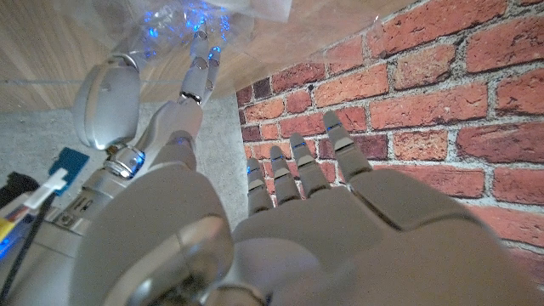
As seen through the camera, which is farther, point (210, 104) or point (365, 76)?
point (210, 104)

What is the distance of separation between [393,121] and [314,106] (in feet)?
0.66

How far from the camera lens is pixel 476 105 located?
12.57 inches

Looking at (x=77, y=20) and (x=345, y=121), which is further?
(x=345, y=121)

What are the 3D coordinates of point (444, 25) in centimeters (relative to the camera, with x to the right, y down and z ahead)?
(30.0, -20.5, 32.1)

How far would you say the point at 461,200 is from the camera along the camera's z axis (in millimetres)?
365

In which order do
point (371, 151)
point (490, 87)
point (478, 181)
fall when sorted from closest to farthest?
point (490, 87)
point (478, 181)
point (371, 151)

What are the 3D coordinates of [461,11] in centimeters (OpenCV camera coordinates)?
(31.2, -21.6, 30.4)

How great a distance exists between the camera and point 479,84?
1.020 feet

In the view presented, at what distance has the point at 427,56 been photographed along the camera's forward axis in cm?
34.6

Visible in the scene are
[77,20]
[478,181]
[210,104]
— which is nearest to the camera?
[77,20]

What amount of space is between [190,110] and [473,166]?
0.48 metres

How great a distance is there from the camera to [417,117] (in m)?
0.38

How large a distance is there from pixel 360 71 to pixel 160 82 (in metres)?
0.47

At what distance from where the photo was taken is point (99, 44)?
0.26m

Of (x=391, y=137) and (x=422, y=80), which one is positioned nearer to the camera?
(x=422, y=80)

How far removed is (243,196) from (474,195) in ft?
2.42

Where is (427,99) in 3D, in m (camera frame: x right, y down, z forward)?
(0.305, -0.101, 0.361)

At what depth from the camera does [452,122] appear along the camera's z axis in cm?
34.6

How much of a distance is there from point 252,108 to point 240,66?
0.25 metres

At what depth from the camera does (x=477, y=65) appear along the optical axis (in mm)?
307

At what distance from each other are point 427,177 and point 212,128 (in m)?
0.71

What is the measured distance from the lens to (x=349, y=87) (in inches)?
17.94
